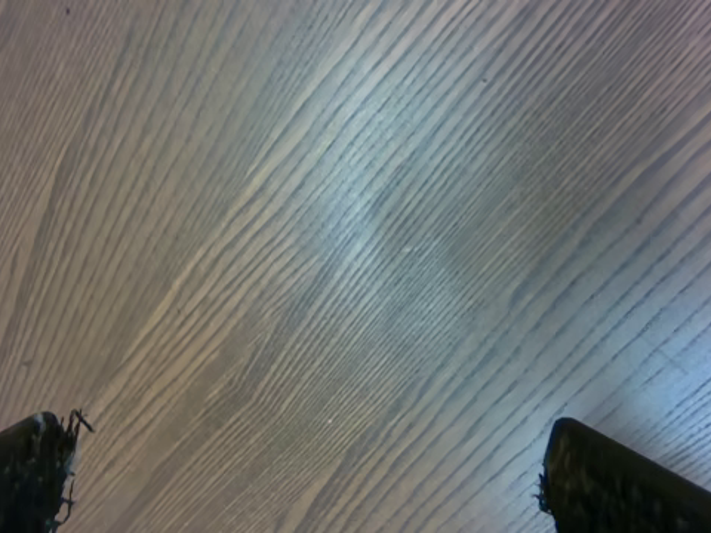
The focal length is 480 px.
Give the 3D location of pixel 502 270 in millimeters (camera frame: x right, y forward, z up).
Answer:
(82, 278, -2)

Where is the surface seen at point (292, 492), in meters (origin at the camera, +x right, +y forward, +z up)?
(-0.045, 0.337, -0.160)

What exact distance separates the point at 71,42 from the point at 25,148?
85 millimetres

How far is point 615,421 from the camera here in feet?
0.925

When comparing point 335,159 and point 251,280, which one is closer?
point 335,159

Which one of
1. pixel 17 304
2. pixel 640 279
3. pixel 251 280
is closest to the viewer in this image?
pixel 640 279

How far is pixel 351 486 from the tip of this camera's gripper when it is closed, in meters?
0.258

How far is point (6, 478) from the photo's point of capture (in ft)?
0.225

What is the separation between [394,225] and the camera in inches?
11.21

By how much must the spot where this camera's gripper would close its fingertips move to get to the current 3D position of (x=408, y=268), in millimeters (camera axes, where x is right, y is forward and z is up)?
(39, 194, 33)

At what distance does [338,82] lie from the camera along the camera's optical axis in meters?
0.275

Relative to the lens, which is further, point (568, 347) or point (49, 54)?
point (49, 54)

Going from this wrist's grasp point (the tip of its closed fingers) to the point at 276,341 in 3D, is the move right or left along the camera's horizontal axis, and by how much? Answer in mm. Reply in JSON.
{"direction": "left", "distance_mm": 45}

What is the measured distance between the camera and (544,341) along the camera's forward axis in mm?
281

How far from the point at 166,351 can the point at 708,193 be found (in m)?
0.336

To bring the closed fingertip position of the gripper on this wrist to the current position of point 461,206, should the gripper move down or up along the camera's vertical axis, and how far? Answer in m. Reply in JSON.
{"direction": "up", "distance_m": 0.068}

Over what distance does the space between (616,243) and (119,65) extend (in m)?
0.317

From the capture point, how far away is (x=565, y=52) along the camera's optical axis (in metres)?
0.250

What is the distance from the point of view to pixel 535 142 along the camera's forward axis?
26.1 centimetres

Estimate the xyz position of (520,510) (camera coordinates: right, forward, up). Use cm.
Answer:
(10.1, 30.5, -15.0)

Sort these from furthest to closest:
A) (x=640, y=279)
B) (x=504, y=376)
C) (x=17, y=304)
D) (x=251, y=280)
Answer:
(x=17, y=304), (x=251, y=280), (x=504, y=376), (x=640, y=279)

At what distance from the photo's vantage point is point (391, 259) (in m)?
0.289

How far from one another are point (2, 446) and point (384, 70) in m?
0.251

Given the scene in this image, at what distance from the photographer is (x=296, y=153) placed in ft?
0.945

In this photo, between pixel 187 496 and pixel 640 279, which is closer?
pixel 640 279

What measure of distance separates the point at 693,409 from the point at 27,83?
0.463 m

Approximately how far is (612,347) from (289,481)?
0.224 metres
